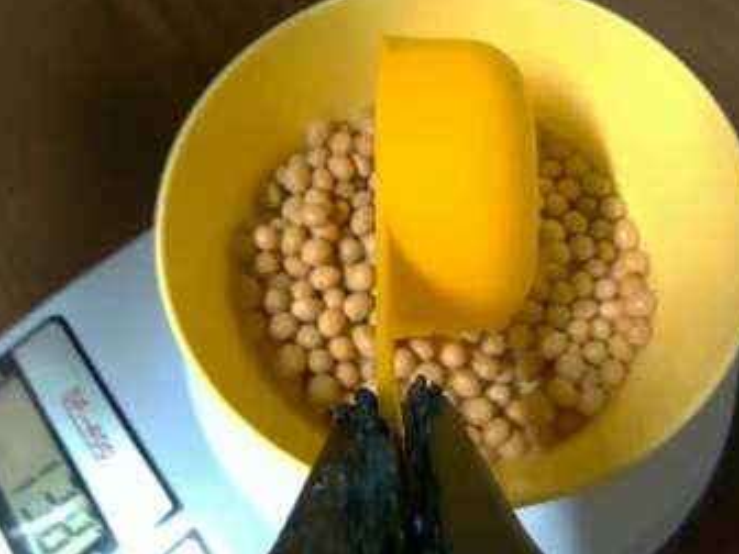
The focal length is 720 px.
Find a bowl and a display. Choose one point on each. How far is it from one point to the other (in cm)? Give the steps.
Bowl: at (619, 95), depth ≈ 16.1 cm
Display: at (58, 530), depth ≈ 17.8 cm
Offset in the image plane ≈ 17.2 cm
Depth offset = 17.8 - 16.1 = 1.7 cm
Total distance = √(offset in the image plane² + depth offset²) = √(17.2² + 1.7²) = 17.3 cm
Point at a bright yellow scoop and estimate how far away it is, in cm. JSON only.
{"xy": [458, 187], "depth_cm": 11.6}
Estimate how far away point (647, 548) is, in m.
0.164
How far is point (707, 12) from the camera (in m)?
0.267
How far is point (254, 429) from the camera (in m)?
0.124
